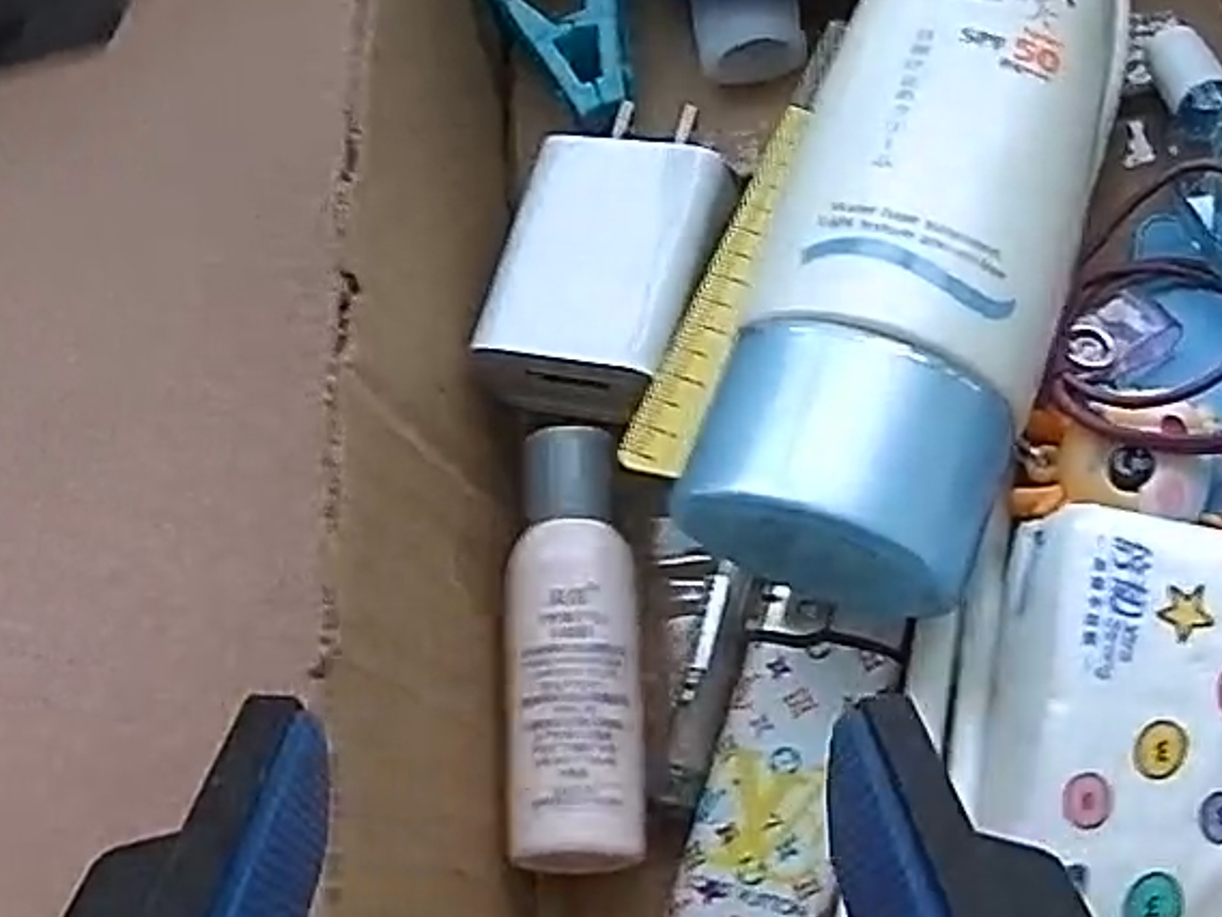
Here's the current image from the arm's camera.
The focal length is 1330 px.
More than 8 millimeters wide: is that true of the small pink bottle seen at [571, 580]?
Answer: yes
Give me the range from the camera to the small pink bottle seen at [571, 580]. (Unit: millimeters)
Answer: approx. 204 millimeters
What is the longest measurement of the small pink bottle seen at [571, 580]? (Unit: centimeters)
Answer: approx. 7.1 centimeters
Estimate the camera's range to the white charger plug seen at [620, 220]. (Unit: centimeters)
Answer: approx. 22.9 centimeters
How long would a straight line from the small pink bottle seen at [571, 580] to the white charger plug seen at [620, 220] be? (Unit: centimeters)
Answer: approx. 6.4 centimeters
